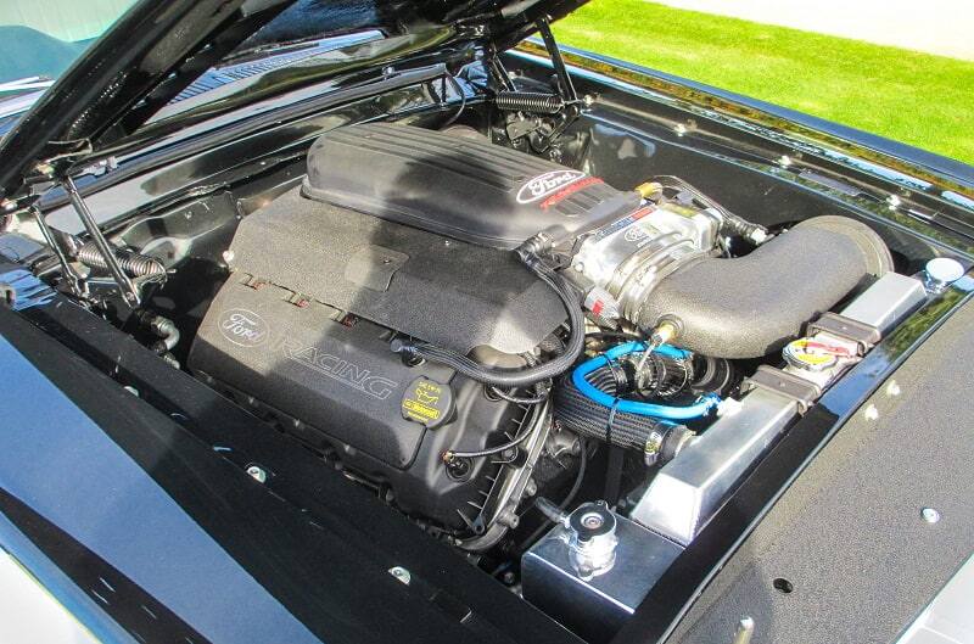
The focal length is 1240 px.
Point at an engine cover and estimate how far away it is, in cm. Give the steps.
Pixel: (352, 396)
Opposite edges: (208, 313), (493, 474)
Apparent span = √((493 - 208)² + (474 - 313)²) = 327 px
Physical span ≈ 50.9 cm
Distance = focal length × physical span / apparent span = 1240 × 50.9 / 327 = 193.0 cm
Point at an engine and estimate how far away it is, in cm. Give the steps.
Pixel: (501, 314)
Opposite edges: (199, 334), (890, 266)
Apparent span = √((890 - 199)² + (334 - 266)²) = 694 px
Physical span ≈ 109.0 cm
Distance = focal length × physical span / apparent span = 1240 × 109.0 / 694 = 194.8 cm
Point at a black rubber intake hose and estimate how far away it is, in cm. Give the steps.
Pixel: (766, 289)
Opposite edges: (644, 328), (885, 245)
Apparent span = √((885 - 644)² + (328 - 245)²) = 255 px
Physical span ≈ 40.0 cm
Distance = focal length × physical span / apparent span = 1240 × 40.0 / 255 = 194.5 cm
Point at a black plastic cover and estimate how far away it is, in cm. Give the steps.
Pixel: (398, 276)
Opposite edges: (238, 228), (559, 323)
Apparent span = √((559 - 238)² + (323 - 228)²) = 335 px
Physical span ≈ 52.3 cm
Distance = focal length × physical span / apparent span = 1240 × 52.3 / 335 = 193.6 cm
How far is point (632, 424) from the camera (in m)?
1.885
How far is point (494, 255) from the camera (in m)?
1.926
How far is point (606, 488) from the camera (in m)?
2.038
